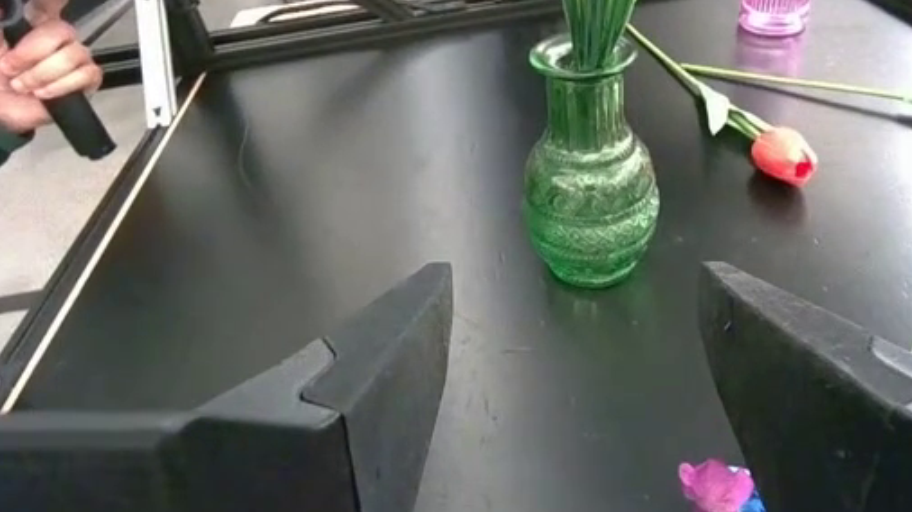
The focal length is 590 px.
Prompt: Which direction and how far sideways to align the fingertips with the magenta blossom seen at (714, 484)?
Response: My estimate is 51 mm right.

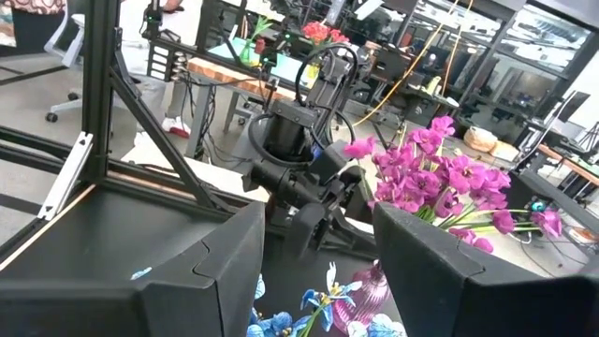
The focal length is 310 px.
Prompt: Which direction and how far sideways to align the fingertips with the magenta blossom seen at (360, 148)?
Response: My estimate is 67 mm right.

